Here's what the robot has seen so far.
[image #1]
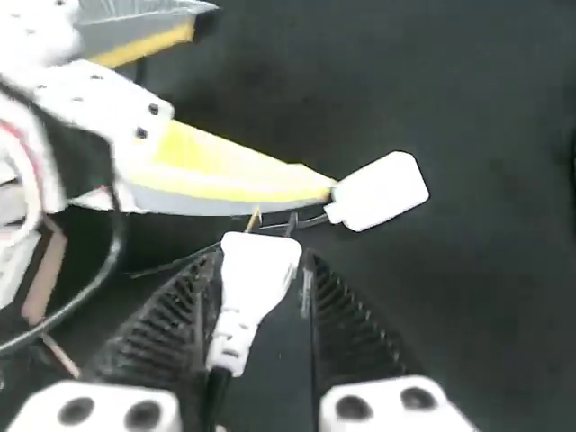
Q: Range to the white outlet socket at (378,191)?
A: ~23.3 centimetres
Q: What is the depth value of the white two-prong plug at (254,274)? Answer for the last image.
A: ~12.7 centimetres
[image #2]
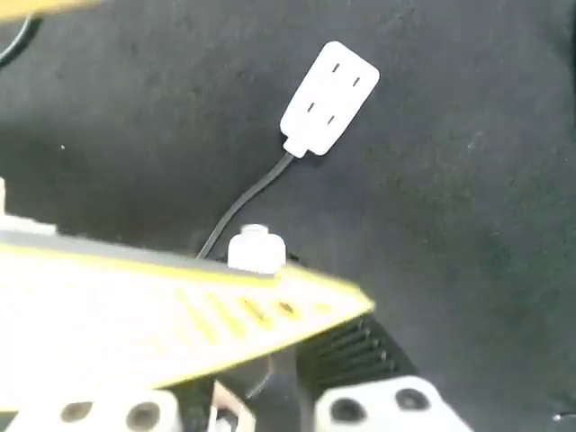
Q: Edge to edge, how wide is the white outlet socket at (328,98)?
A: ~3.3 centimetres
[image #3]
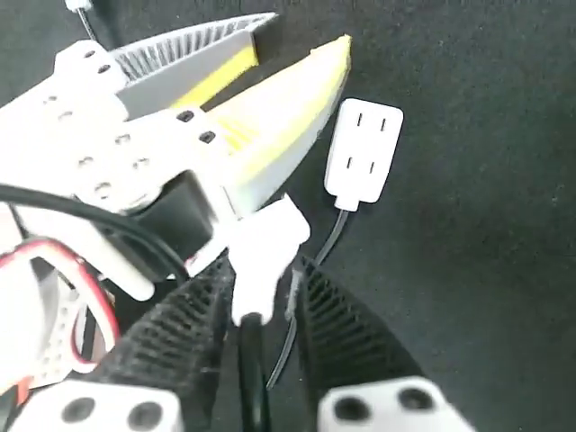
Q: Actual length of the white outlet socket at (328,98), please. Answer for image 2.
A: ~6.1 centimetres
